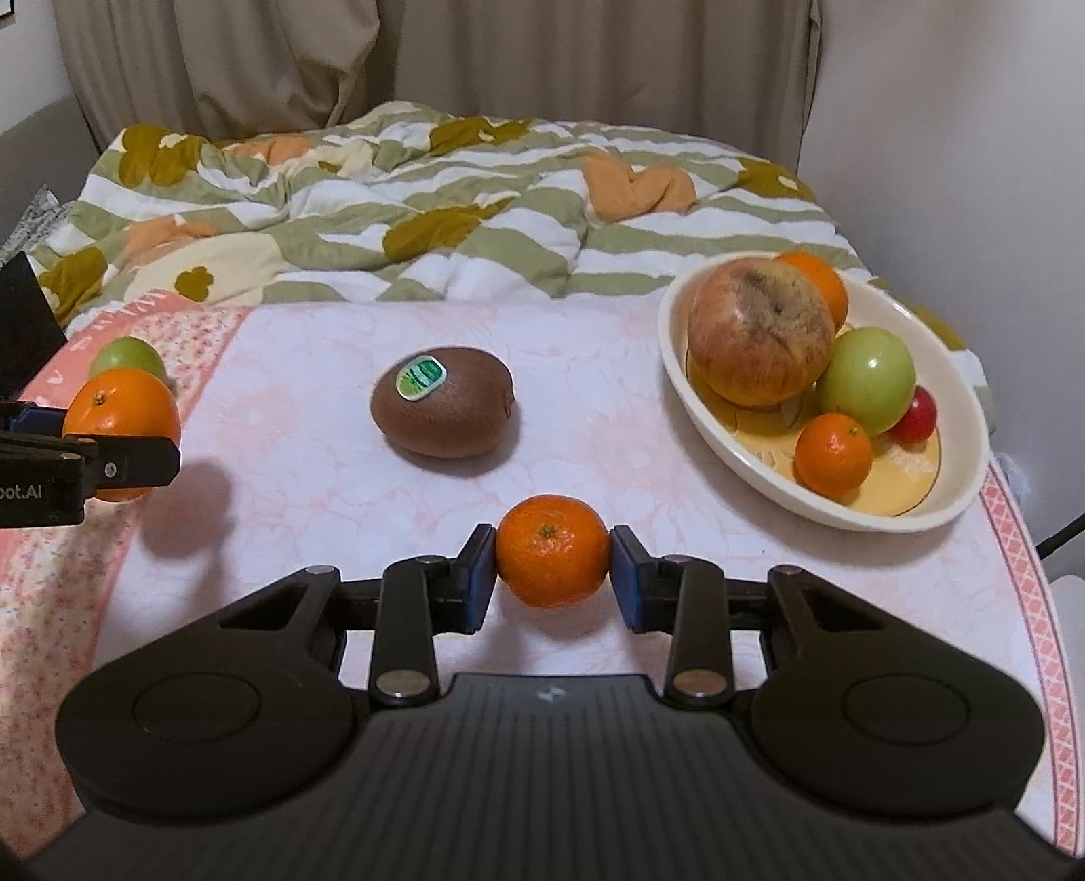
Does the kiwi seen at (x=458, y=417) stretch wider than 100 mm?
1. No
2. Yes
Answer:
1
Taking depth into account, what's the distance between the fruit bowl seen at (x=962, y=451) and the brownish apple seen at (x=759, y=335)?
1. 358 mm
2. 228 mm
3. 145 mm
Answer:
3
